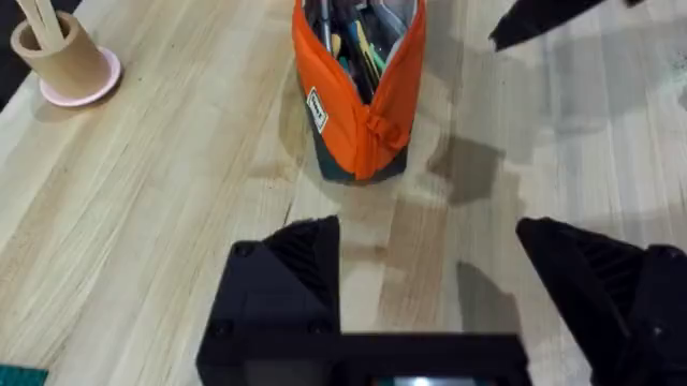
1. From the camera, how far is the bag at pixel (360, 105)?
28.5 cm
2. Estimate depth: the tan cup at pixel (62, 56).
35.3 cm
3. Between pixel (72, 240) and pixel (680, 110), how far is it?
57.6 cm
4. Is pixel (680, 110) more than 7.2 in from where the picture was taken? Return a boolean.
True
